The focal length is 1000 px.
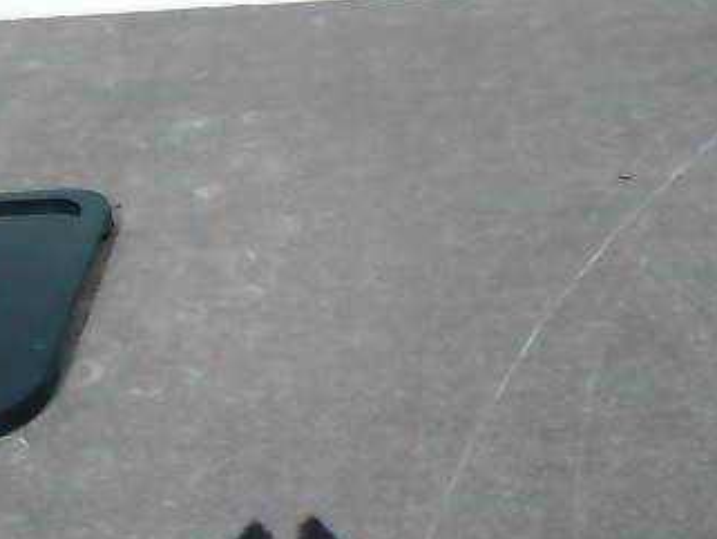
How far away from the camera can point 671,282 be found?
0.38 metres

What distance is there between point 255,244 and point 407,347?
0.10m

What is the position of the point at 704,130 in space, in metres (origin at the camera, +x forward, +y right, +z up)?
(0.493, 0.162, 0.065)

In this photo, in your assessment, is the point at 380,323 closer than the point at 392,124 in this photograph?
Yes

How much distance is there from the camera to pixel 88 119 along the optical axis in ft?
1.75

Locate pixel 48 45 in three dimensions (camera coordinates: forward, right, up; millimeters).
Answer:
(643, -200, 144)

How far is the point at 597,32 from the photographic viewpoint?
619 millimetres

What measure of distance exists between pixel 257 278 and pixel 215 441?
0.10 m

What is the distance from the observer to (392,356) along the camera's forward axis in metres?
0.35

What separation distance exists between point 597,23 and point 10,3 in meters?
0.39

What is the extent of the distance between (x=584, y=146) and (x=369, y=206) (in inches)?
4.45

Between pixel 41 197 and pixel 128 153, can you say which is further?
pixel 128 153

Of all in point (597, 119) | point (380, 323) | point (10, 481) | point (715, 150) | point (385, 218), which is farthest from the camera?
point (597, 119)

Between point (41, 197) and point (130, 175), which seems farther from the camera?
point (130, 175)

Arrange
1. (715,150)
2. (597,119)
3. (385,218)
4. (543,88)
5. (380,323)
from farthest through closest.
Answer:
(543,88)
(597,119)
(715,150)
(385,218)
(380,323)

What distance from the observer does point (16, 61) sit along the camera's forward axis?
0.62 meters

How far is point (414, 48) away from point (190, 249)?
0.25 metres

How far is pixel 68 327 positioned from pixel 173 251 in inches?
2.63

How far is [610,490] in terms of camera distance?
0.949 ft

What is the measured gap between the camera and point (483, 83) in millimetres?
556

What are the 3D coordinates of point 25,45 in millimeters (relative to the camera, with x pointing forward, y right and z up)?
(645, -215, 145)

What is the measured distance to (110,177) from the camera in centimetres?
47.4

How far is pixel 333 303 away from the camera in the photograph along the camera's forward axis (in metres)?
0.38
